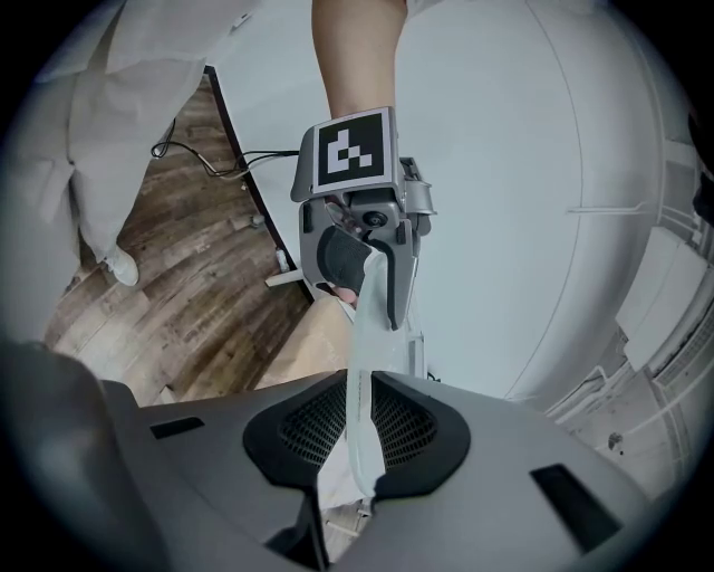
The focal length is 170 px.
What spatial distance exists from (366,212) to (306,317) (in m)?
0.42

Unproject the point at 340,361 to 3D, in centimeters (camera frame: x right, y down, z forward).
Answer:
(-6.0, 23.9, 52.9)

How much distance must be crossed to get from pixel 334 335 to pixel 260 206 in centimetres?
113.5

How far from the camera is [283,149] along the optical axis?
82.6 cm

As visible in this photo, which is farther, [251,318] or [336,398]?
[251,318]

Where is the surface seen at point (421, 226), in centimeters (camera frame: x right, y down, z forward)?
(6.7, -6.8, 17.1)

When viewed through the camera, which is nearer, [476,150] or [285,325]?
[476,150]

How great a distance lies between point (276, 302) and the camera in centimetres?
118.0

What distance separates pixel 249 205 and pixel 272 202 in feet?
0.58

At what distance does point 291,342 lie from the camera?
407mm

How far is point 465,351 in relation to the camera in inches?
53.26

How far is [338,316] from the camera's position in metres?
0.55

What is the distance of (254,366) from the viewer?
0.94 meters

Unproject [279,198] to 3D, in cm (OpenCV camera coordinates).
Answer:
(-54.5, -62.0, 101.6)

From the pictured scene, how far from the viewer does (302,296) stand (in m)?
1.43

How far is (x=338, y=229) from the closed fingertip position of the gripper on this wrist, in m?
0.10

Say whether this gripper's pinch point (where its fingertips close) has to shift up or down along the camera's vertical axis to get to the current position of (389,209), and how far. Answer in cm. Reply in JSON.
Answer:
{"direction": "up", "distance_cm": 10.4}

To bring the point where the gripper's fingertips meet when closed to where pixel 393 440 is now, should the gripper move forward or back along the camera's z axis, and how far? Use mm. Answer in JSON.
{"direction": "back", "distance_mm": 28}

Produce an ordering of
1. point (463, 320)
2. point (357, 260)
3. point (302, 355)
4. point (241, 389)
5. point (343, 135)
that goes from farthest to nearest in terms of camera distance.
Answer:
point (463, 320), point (241, 389), point (302, 355), point (357, 260), point (343, 135)

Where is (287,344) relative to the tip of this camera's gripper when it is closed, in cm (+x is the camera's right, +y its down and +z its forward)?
(-17.8, 9.1, 29.9)

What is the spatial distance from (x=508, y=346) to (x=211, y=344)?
2.26 m

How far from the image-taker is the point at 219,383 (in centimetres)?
70.5

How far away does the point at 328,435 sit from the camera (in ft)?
0.28

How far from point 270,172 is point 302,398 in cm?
131.6

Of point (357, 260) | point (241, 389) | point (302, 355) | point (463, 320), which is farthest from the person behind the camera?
point (463, 320)

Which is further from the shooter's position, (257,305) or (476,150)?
(257,305)

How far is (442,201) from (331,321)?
0.82 m
